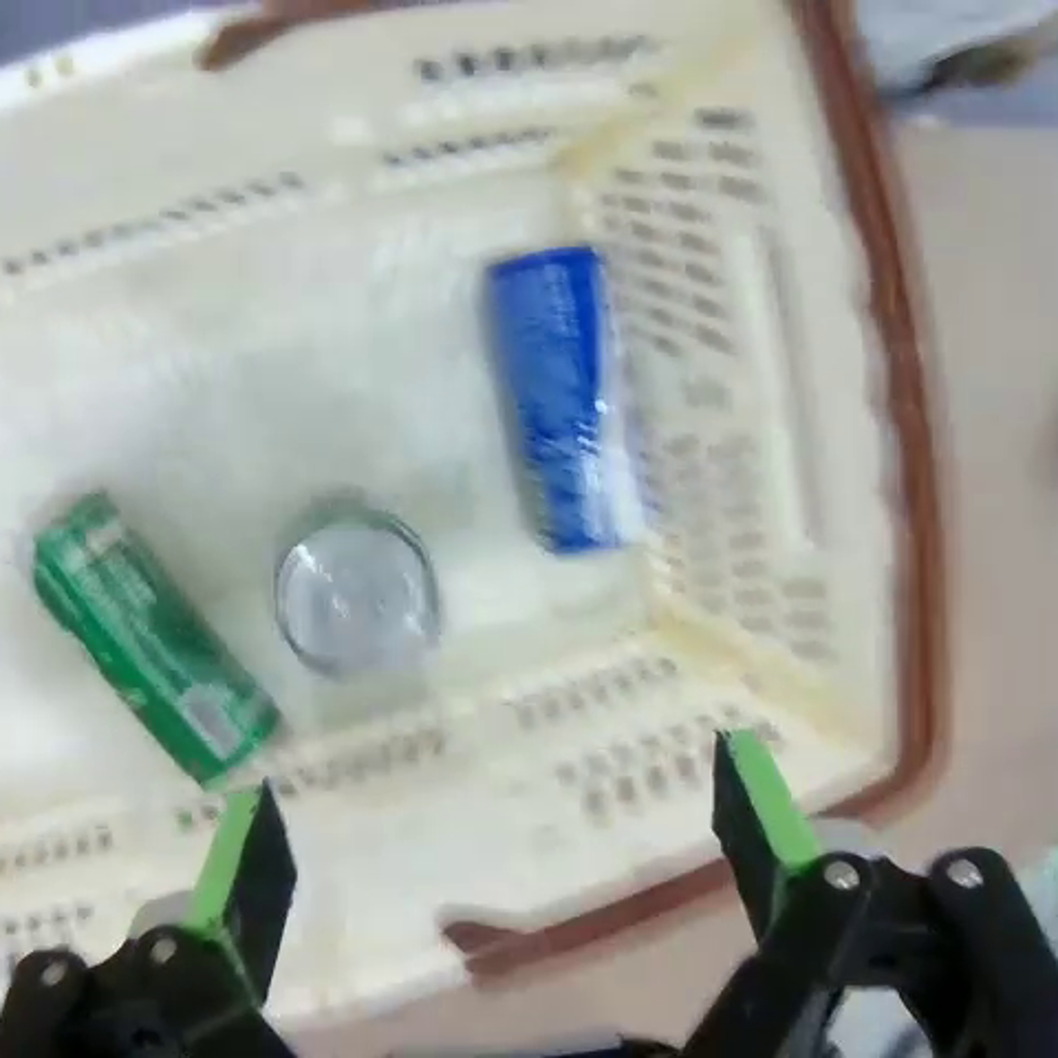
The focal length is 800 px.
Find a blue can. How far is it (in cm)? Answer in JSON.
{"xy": [554, 336], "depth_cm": 32.0}
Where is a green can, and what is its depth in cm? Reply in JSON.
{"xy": [100, 578], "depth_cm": 30.2}
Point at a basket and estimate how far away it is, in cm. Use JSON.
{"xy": [177, 287], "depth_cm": 33.0}
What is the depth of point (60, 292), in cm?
31.7
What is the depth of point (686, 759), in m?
0.272
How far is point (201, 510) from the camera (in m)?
0.350
